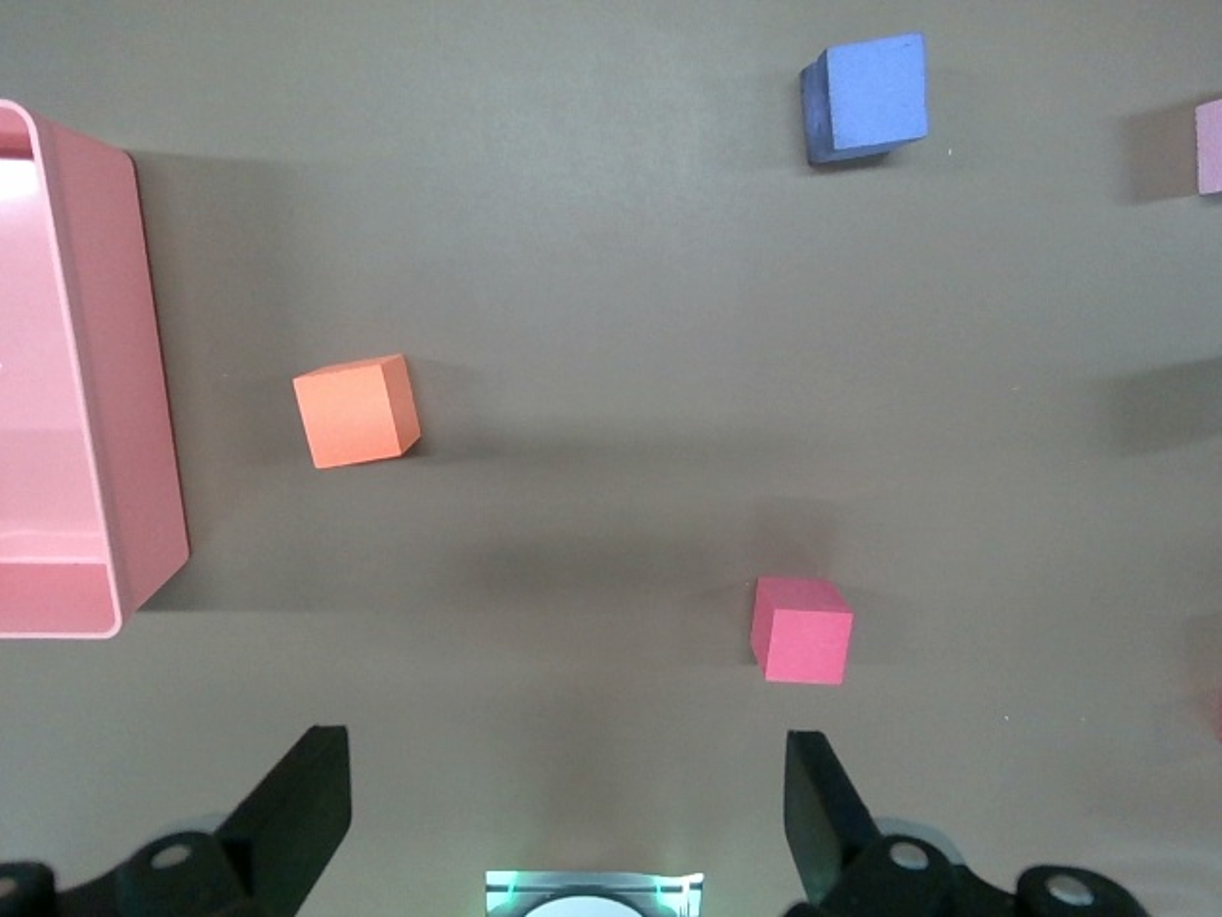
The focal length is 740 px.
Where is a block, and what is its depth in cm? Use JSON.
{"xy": [863, 90], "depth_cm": 44.6}
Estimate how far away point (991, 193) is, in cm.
52.1
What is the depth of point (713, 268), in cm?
52.9
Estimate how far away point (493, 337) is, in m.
0.538
